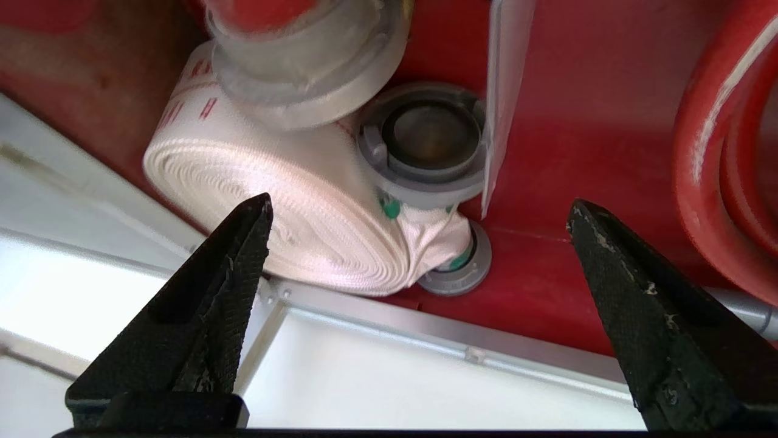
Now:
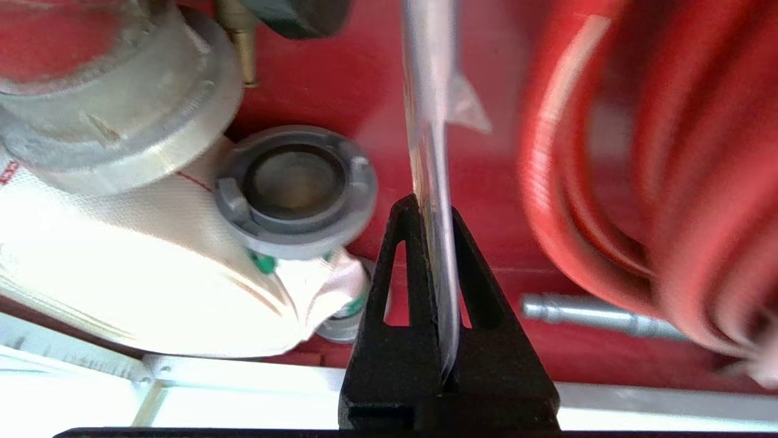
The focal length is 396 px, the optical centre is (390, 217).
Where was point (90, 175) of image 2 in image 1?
[284, 112]
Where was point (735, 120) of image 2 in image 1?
out of view
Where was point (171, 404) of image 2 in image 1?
[290, 321]
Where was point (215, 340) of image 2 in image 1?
[331, 273]
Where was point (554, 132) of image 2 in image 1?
[731, 100]
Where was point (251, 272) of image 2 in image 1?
[378, 215]
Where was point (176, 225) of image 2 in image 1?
[326, 164]
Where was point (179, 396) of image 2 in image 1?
[297, 316]
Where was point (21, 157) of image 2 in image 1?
[232, 93]
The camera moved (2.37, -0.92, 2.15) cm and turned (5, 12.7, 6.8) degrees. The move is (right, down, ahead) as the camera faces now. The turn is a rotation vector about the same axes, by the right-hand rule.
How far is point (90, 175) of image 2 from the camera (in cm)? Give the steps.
In image 1: (284, 112)
Lens distortion: small
Without the rotation = (284, 112) rotated by (-5, -12.7, -6.8) degrees = (174, 160)
Disparity in x = 174 − 90 = 84 px
Pixels from centre = 174 − 390 = -216 px
Depth = (focal length × move right − pixels from centre × move ahead) ÷ disparity = (396 × 2.37 − (-216) × 2.15) ÷ 84 = (938.52 − (-464.4)) ÷ 84 = 1402.92 ÷ 84 = 16.7 cm
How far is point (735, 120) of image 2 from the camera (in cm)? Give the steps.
In image 1: out of view, so can't triangulate
Depth ≈ 12.4 cm
